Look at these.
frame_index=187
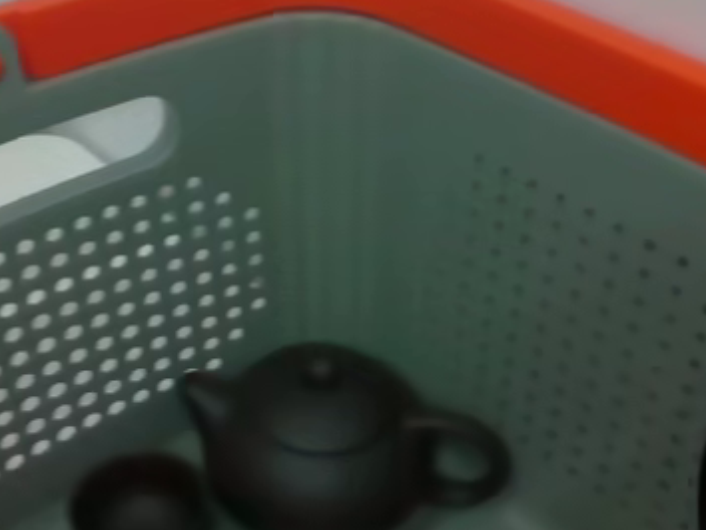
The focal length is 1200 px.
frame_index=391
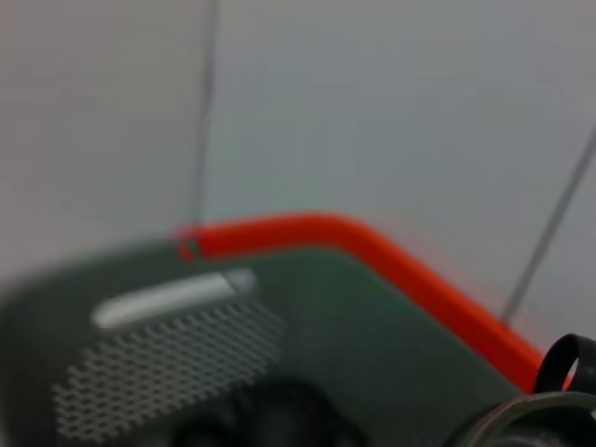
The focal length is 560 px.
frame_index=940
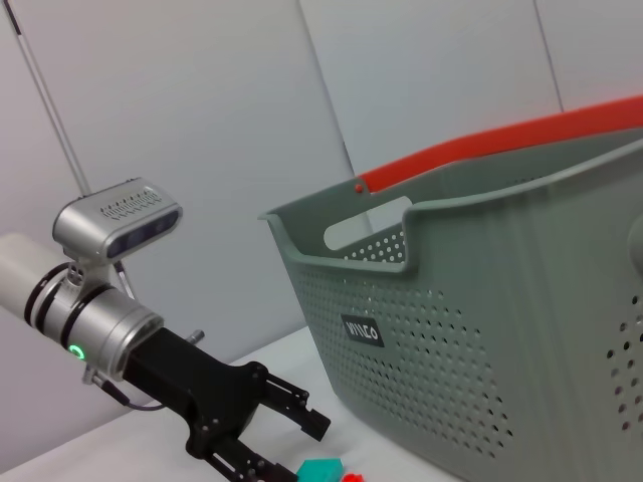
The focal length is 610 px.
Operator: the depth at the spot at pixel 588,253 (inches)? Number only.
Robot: 11.4
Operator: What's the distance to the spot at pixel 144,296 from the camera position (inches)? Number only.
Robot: 31.8
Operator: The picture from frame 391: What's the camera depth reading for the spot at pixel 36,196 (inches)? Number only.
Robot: 22.4
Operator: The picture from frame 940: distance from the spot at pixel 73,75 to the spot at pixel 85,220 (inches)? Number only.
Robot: 15.9
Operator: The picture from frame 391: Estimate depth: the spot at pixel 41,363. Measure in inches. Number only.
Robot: 13.4
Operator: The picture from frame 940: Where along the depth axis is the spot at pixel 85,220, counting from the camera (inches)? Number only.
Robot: 17.1
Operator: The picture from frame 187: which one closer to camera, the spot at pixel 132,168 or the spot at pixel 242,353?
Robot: spot at pixel 132,168
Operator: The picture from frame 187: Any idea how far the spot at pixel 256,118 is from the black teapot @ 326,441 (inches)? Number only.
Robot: 4.4
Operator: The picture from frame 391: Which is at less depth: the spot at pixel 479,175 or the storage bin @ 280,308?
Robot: spot at pixel 479,175
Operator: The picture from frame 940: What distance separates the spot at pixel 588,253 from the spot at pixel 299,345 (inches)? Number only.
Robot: 22.1
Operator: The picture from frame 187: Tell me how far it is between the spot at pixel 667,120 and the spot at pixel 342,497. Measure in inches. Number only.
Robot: 6.6
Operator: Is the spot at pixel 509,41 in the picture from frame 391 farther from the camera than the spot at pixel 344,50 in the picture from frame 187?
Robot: no
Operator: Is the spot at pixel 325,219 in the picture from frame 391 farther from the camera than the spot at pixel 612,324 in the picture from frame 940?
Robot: yes
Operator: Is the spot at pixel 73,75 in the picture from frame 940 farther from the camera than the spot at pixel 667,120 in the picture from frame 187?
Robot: yes
